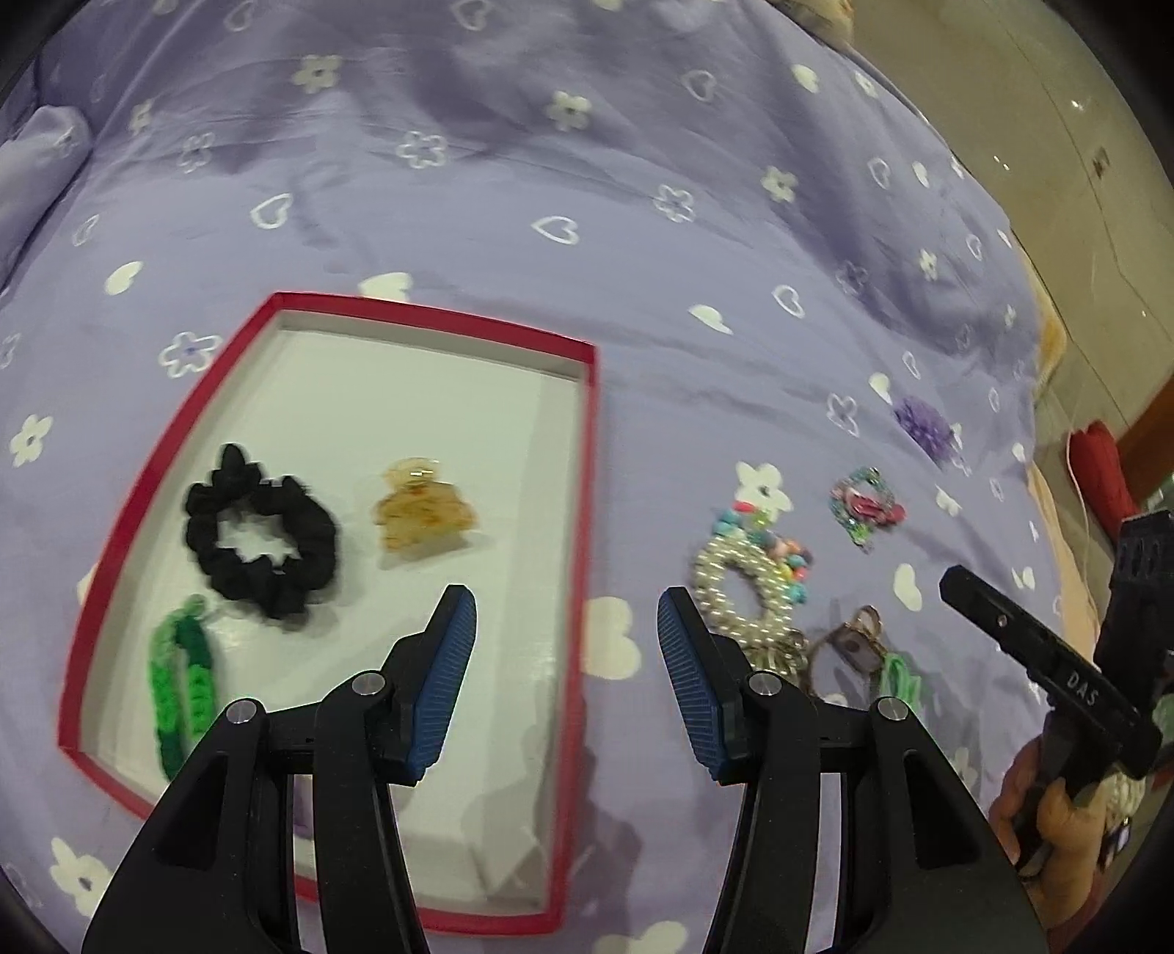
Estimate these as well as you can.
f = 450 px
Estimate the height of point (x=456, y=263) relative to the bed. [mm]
~16 mm
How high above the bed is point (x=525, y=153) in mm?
~74 mm
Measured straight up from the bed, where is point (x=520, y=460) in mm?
~0 mm
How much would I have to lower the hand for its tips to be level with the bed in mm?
~63 mm
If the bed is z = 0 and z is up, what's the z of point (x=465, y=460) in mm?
~0 mm
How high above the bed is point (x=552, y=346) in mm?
~18 mm
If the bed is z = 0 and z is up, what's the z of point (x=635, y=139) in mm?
~105 mm
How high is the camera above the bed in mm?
~187 mm
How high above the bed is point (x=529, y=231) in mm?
~31 mm
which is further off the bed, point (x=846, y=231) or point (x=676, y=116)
point (x=676, y=116)
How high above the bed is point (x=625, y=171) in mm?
~73 mm
